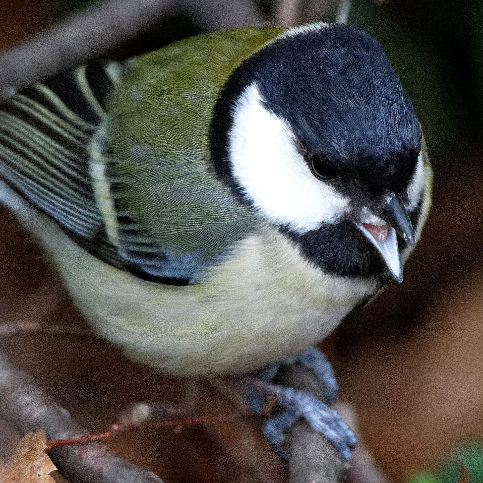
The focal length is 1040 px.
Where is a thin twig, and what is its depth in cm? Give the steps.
Pixel: (138, 427)
Endpoints: (45, 443), (238, 414)
Size in the image = sqrt((238 - 45)^2 + (443 - 414)^2) = 195 px
Physical size ≈ 2.7 cm
Depth = focal length * physical size / size in the image = 1040 * 2.7 / 195 = 14.4 cm
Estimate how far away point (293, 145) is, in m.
0.142
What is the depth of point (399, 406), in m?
0.200
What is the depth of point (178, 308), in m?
0.156
